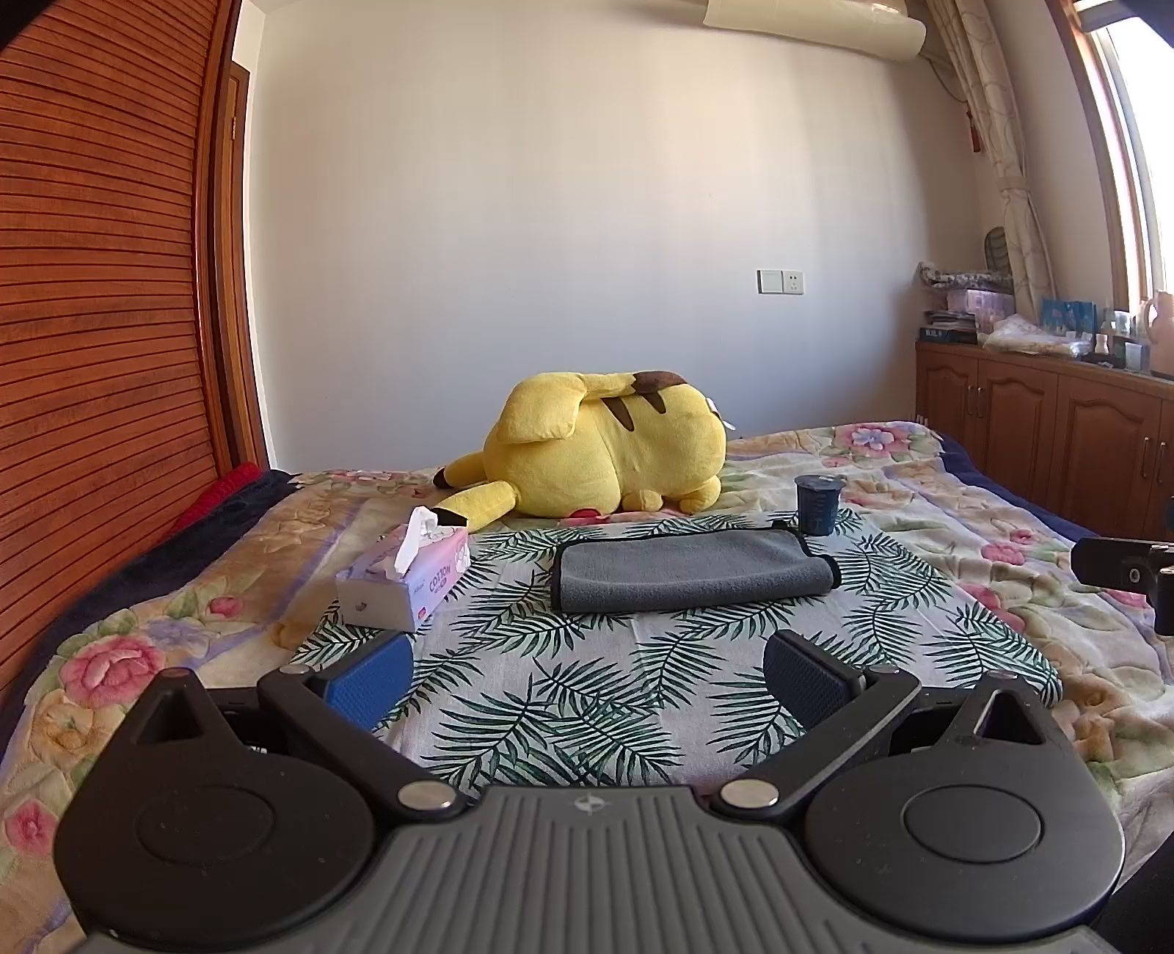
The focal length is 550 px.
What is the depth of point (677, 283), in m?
1.68
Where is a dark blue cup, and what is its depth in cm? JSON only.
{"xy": [817, 488], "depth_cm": 63.4}
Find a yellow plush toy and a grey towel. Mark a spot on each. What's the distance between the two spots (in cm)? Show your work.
Yellow plush toy: at (572, 442), depth ≈ 79.1 cm
Grey towel: at (654, 574), depth ≈ 55.8 cm
Offset in the image plane ≈ 18.9 cm
Depth offset = 79.1 - 55.8 = 23.3 cm
Total distance = sqrt(offset in the image plane^2 + depth offset^2) = sqrt(18.9^2 + 23.3^2) = 30.0 cm
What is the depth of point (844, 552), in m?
0.60
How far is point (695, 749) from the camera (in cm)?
31.9
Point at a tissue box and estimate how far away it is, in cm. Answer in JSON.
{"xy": [376, 601], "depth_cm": 47.9}
